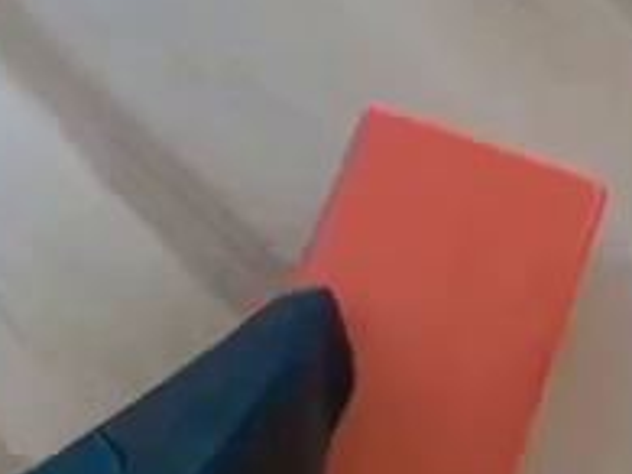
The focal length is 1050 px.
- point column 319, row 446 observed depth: 102 millimeters.
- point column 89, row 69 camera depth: 147 millimeters.
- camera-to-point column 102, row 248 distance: 141 millimeters.
